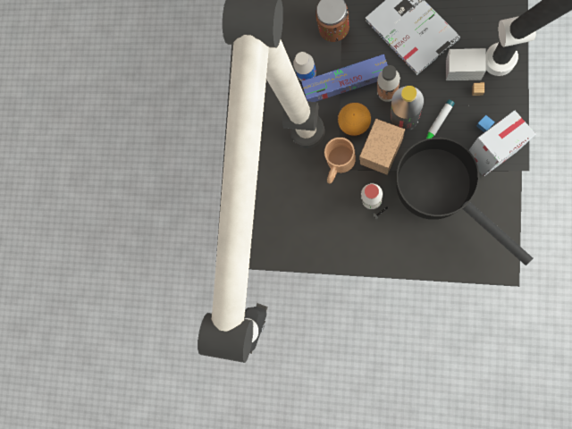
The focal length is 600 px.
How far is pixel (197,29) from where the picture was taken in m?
roughly 2.45 m
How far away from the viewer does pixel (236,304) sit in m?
roughly 0.84 m
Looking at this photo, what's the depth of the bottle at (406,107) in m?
roughly 1.26 m
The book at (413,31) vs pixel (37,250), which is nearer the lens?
the book at (413,31)
